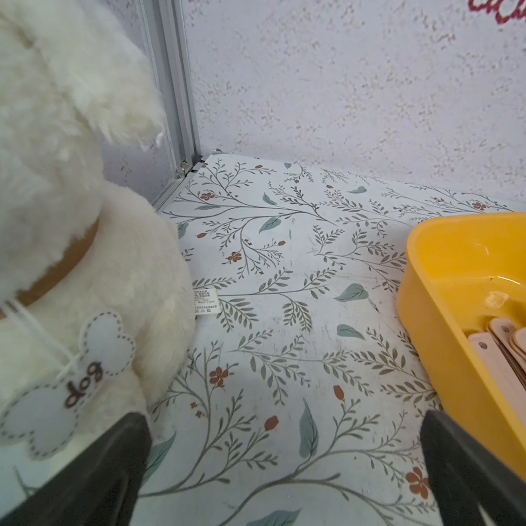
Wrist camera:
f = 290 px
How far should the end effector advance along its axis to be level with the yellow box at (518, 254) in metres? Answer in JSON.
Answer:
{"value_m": 0.174}
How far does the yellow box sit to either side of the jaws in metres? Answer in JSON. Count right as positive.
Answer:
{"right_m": 0.202}
